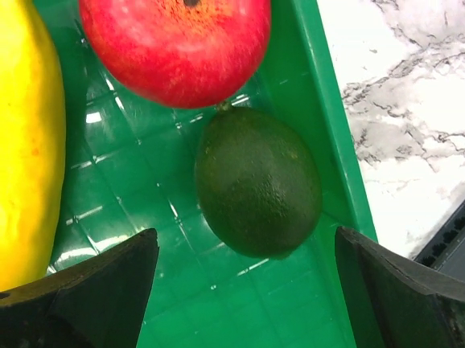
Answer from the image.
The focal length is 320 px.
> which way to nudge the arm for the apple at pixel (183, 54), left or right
left
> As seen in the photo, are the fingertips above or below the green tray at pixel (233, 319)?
Above.
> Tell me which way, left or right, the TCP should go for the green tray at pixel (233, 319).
left
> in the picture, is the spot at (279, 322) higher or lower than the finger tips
Lower.
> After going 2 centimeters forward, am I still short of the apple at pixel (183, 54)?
Yes.
